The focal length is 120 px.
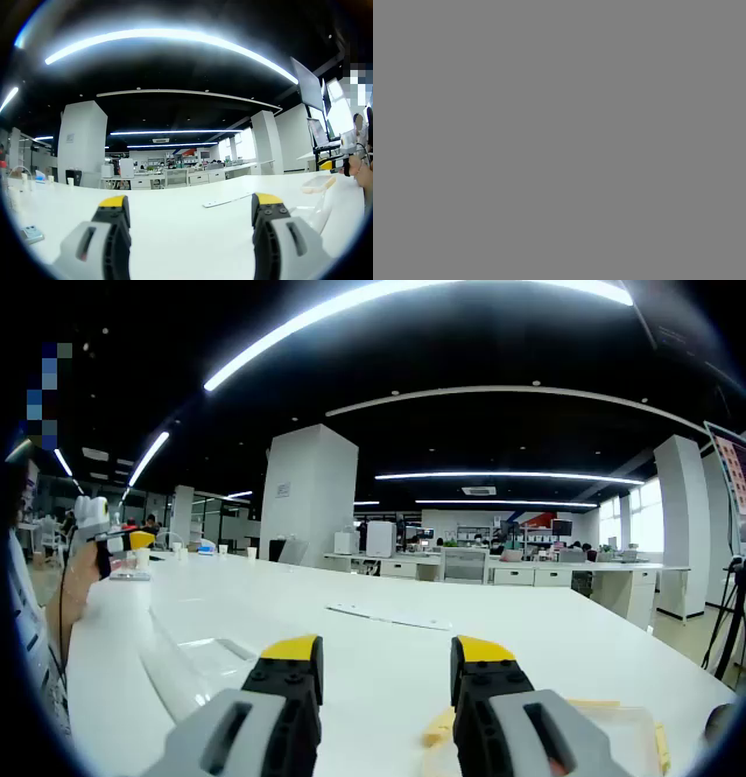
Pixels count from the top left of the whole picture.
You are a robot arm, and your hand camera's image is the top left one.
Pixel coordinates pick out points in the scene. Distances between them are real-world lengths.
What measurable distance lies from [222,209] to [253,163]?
3.316 metres

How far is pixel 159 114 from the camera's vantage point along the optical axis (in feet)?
12.219

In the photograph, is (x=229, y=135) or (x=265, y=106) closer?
(x=265, y=106)

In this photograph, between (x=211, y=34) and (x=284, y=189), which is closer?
(x=284, y=189)

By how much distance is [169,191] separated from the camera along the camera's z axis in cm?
89.9

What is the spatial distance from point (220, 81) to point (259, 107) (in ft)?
7.478

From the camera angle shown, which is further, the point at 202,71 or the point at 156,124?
the point at 156,124

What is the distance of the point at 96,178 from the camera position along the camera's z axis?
4.134ft

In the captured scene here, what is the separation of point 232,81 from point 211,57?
0.894 m

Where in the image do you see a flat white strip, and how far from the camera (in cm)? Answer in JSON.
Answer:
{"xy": [227, 201], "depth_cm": 49.4}

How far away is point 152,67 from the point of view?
195.4cm

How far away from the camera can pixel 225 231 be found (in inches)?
9.62

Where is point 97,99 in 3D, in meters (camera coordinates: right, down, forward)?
(-2.340, -1.012, 2.367)

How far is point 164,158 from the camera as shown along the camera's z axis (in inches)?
209.89

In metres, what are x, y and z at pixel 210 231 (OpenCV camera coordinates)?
(0.058, 0.248, 0.259)

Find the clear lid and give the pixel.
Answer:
(319, 184)

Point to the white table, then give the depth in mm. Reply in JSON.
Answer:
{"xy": [175, 227], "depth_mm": 301}

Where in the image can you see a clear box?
(318, 213)

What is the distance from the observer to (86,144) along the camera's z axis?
1983mm

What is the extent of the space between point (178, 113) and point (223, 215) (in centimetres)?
368.0

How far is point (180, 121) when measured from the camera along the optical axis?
4.416m
